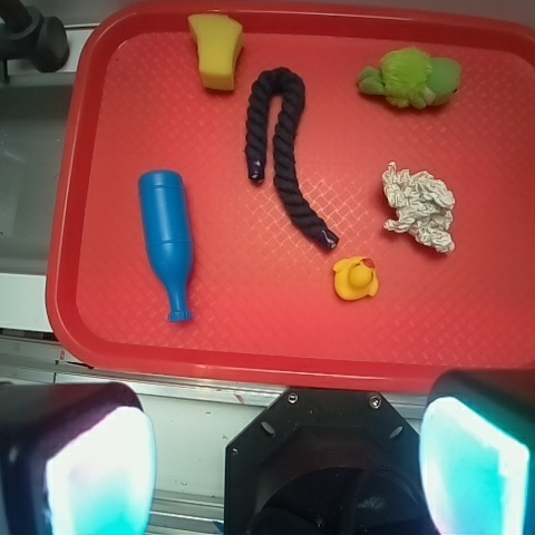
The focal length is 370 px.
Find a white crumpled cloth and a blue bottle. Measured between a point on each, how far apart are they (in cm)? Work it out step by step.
White crumpled cloth: at (421, 207), depth ≈ 26.0 cm
Blue bottle: at (167, 241), depth ≈ 26.9 cm
Offset in the image plane ≈ 18.5 cm
Depth offset = 26.9 - 26.0 = 0.9 cm
Distance = √(offset in the image plane² + depth offset²) = √(18.5² + 0.9²) = 18.5 cm
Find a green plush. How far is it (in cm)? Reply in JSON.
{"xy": [410, 78], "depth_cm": 27.8}
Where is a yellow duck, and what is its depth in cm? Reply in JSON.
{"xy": [357, 280], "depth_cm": 27.7}
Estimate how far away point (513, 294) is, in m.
0.289
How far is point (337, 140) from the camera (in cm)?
30.5
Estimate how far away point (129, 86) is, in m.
0.315
